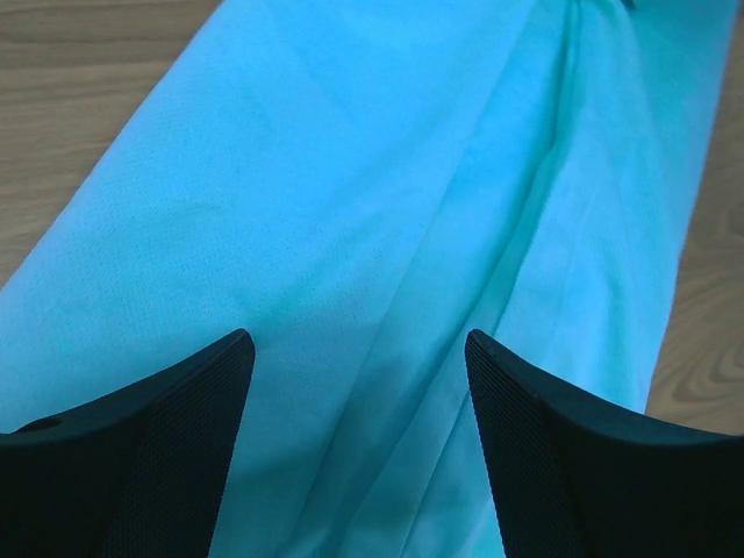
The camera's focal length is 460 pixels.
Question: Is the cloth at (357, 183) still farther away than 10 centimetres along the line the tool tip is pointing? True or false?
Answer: False

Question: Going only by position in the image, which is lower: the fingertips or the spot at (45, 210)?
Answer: The fingertips

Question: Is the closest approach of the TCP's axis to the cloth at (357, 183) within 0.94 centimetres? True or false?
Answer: False

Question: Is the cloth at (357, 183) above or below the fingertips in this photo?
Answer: Above

